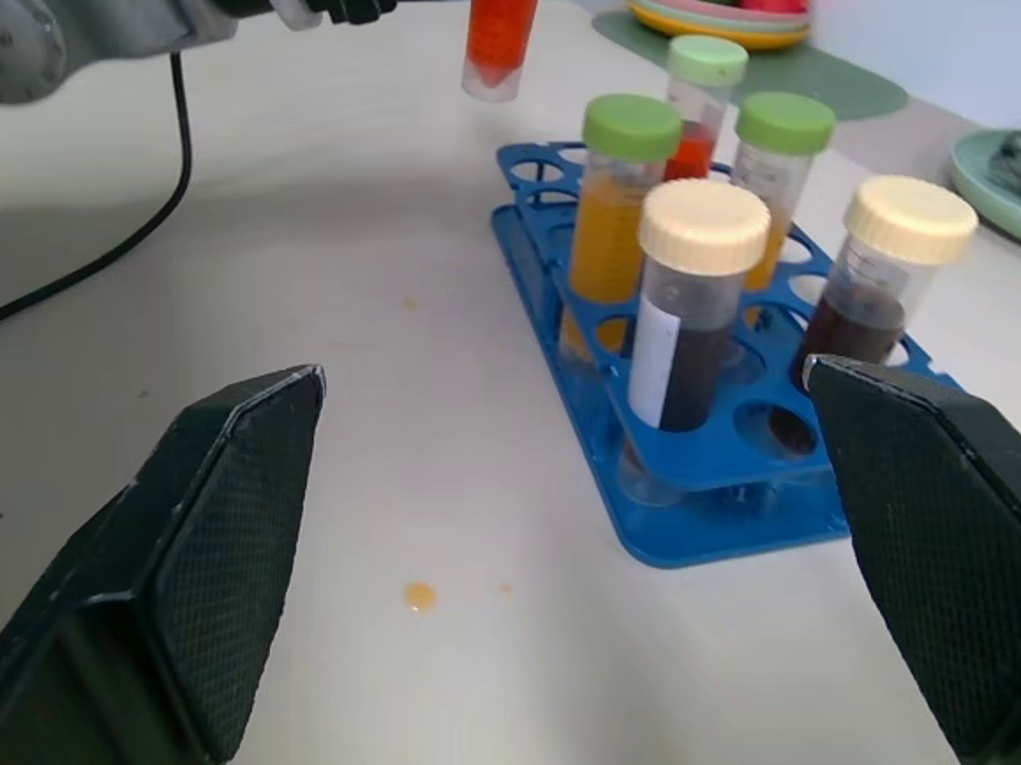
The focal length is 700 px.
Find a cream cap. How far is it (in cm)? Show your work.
Pixel: (706, 228)
Opposite edges: (642, 215), (766, 240)
Size in the image = sqrt((766 - 642)^2 + (240 - 215)^2) = 126 px
Actual size ≈ 3.3 cm
Depth = focal length * actual size / size in the image = 700 * 3.3 / 126 = 18.3 cm
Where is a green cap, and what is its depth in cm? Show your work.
Pixel: (783, 122)
Opposite edges: (742, 112), (831, 134)
Size in the image = sqrt((831 - 742)^2 + (134 - 112)^2) = 92 px
Actual size ≈ 3.2 cm
Depth = focal length * actual size / size in the image = 700 * 3.2 / 92 = 24.3 cm
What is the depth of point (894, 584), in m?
0.078
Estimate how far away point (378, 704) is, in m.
0.194
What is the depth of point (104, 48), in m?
0.263
